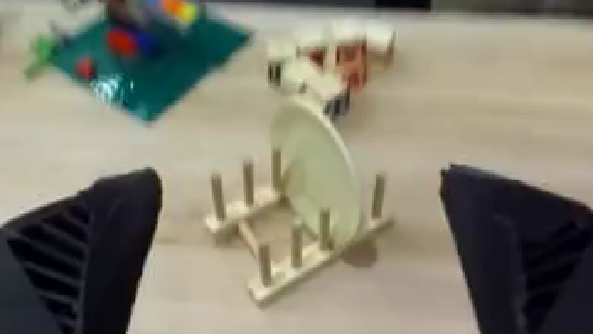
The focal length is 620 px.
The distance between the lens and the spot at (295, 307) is 455 millimeters.
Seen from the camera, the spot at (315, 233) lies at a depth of 479 millimeters.
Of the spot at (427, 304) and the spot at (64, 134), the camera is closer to the spot at (427, 304).
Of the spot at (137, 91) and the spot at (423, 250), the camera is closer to the spot at (423, 250).
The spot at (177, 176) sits 533 millimeters from the camera.
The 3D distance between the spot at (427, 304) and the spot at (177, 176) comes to 231 millimeters.
